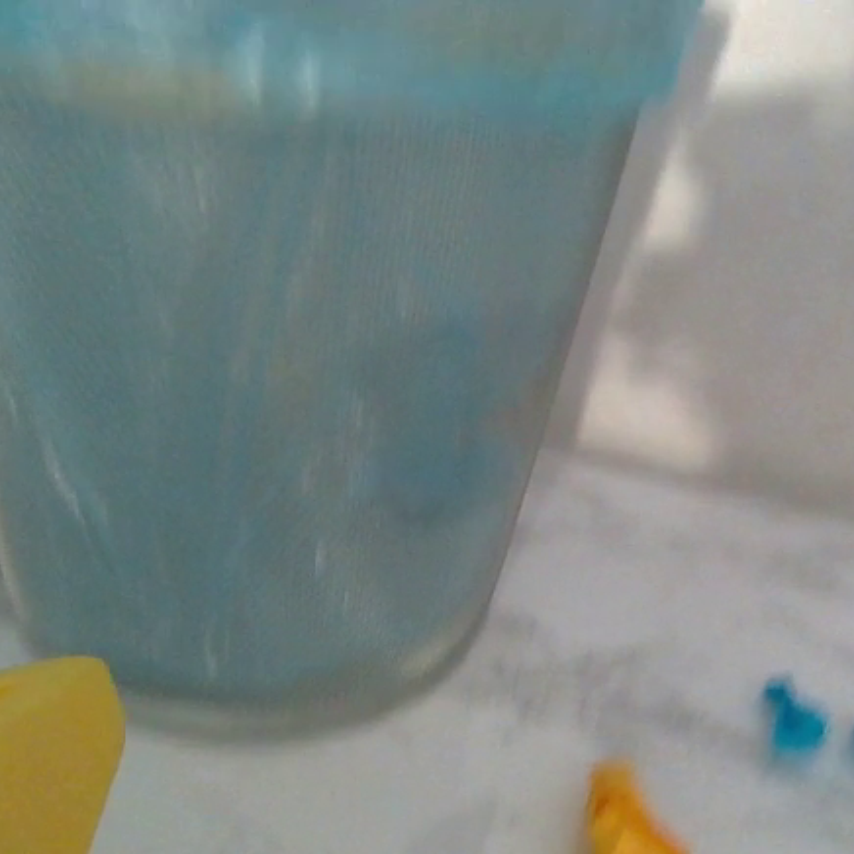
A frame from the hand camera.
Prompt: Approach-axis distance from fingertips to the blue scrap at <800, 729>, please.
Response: 164 mm

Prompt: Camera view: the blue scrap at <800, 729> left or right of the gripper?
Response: right

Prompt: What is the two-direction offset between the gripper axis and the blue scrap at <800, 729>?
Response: 126 mm to the right, 188 mm down

